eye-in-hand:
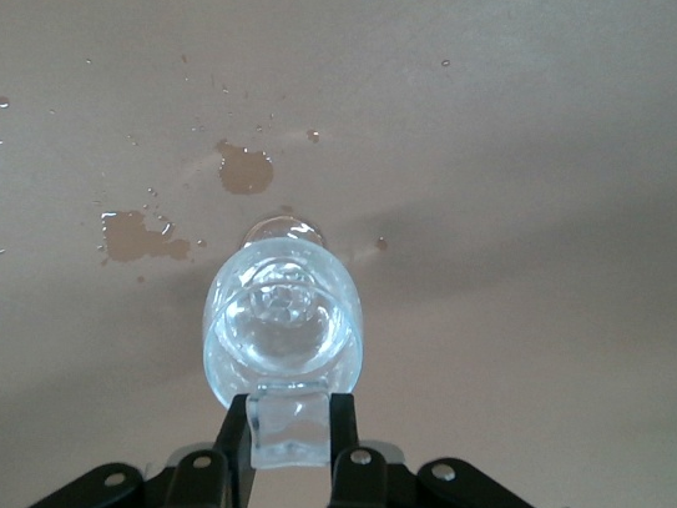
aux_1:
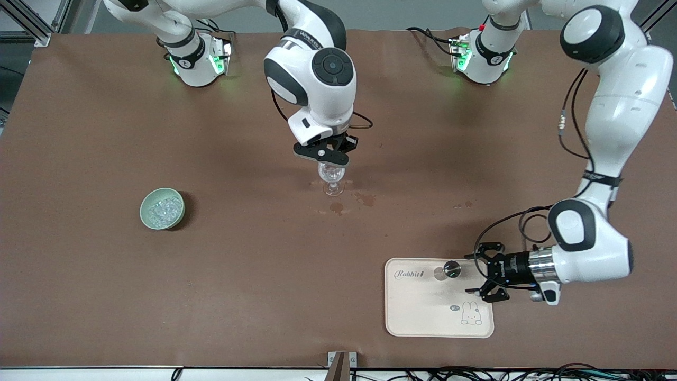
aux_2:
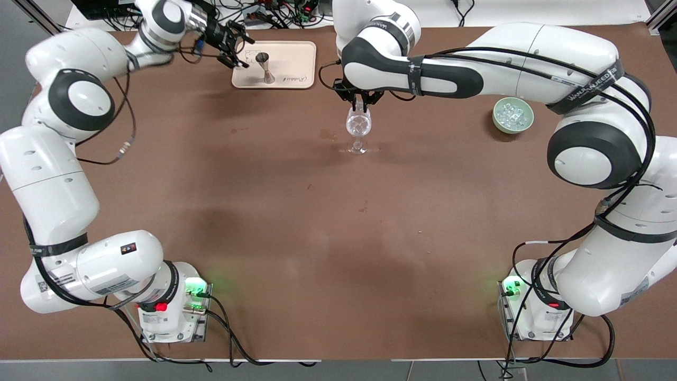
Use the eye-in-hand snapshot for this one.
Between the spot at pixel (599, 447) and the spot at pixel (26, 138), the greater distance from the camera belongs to the spot at pixel (599, 447).
